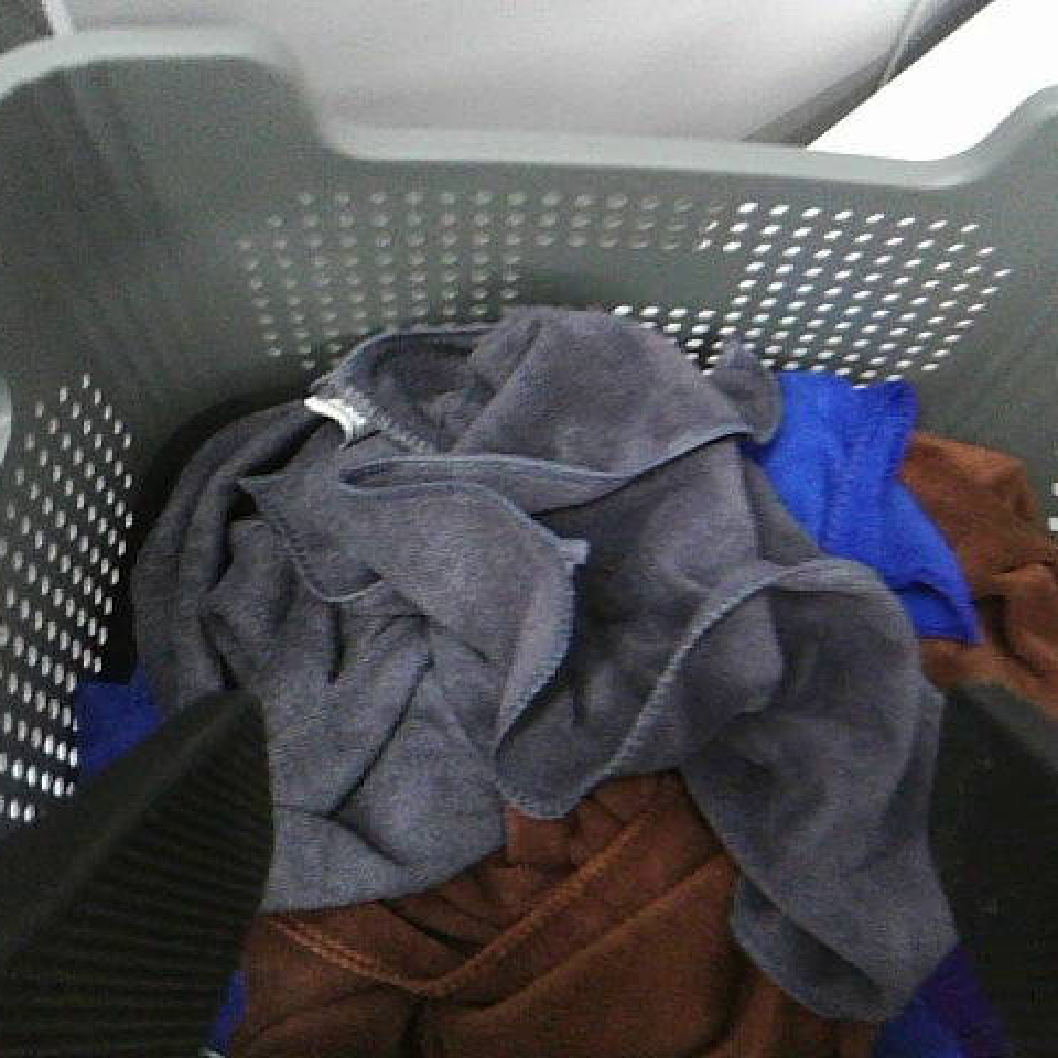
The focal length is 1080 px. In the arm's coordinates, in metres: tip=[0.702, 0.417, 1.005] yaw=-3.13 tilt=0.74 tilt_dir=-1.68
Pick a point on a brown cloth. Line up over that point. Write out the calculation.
Brown cloth: at (563, 929)
Spot straight below the gripper: (496, 847)
Gap right in the image ≈ 0.019 m
Gap up in the image ≈ -0.021 m
Image right, in the arm's axes = (cos(yaw), sin(yaw)) = (cos(-3.13), sin(-3.13)) = (-1.000, -0.012)
Image up, in the arm's axes = (-sin(yaw), cos(yaw)) = (0.012, -1.000)
Move = gap right * image right + gap up * image up = 0.019 * (-1.000, -0.012) + (-0.021) * (0.012, -1.000) = (-0.019, 0.021) m
New position = tip + move = (0.702, 0.417) + (-0.019, 0.021) = (0.683, 0.438) m
Length of the move = sqrt((-0.019)^2 + 0.021^2) = 0.028 m
Lined up to begin with (within 0.02 m)? 0.028 >= 0.02, so no
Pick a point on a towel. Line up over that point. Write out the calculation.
Towel: at (563, 640)
Spot straight below the gripper: (496, 847)
Gap right in the image ≈ 0.012 m
Gap up in the image ≈ 0.048 m
Image right, in the arm's axes = (cos(yaw), sin(yaw)) = (cos(-3.13), sin(-3.13)) = (-1.000, -0.012)
Image up, in the arm's axes = (-sin(yaw), cos(yaw)) = (0.012, -1.000)
Move = gap right * image right + gap up * image up = 0.012 * (-1.000, -0.012) + 0.048 * (0.012, -1.000) = (-0.011, -0.048) m
New position = tip + move = (0.702, 0.417) + (-0.011, -0.048) = (0.691, 0.369) m
Length of the move = sqrt((-0.011)^2 + (-0.048)^2) = 0.049 m
Lined up to begin with (within 0.02 m)? 0.049 >= 0.02, so no
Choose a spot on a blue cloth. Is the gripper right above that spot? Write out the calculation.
Blue cloth: at (847, 472)
Spot straight below the gripper: (496, 847)
Gap right in the image ≈ 0.116 m
Gap up in the image ≈ 0.126 m
Image right, in the arm's axes = (cos(yaw), sin(yaw)) = (cos(-3.13), sin(-3.13)) = (-1.000, -0.012)
Image up, in the arm's axes = (-sin(yaw), cos(yaw)) = (0.012, -1.000)
Move = gap right * image right + gap up * image up = 0.116 * (-1.000, -0.012) + 0.126 * (0.012, -1.000) = (-0.114, -0.127) m
New position = tip + move = (0.702, 0.417) + (-0.114, -0.127) = (0.588, 0.290) m
Length of the move = sqrt((-0.114)^2 + (-0.127)^2) = 0.171 m
Lined up (within 0.02 m)? 0.171 >= 0.02, so no
